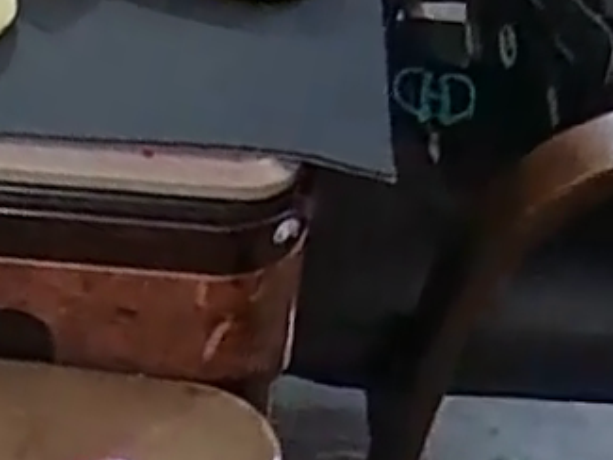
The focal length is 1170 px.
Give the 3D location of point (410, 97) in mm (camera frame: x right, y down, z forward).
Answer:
(110, -142, 1264)

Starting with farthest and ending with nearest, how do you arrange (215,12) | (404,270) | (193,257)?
(404,270)
(215,12)
(193,257)

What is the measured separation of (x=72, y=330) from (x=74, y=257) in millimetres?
48

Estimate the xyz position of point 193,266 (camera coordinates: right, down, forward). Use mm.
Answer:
(-49, 16, 508)

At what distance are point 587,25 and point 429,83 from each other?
0.180 m

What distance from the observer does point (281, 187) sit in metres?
0.492

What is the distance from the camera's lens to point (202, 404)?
1.766ft

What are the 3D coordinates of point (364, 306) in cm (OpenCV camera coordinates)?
(4.9, 6.5, 100.4)

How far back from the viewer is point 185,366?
547 mm

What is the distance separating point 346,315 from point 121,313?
489mm

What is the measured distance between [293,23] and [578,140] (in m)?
0.337

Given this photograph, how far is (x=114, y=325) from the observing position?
533 mm

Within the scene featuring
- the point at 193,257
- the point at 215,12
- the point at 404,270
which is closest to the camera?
the point at 193,257

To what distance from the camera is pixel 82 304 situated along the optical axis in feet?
1.720

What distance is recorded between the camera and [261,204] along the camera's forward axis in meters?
0.494

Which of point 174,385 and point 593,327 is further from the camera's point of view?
point 593,327

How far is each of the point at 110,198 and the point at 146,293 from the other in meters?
0.053

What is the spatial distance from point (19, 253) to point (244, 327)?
108mm

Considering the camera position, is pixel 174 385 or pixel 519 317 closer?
pixel 174 385

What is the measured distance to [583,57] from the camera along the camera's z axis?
45.56 inches

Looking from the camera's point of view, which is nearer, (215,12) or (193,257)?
(193,257)

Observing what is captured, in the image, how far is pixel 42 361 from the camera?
548 millimetres

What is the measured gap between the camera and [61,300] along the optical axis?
0.523m
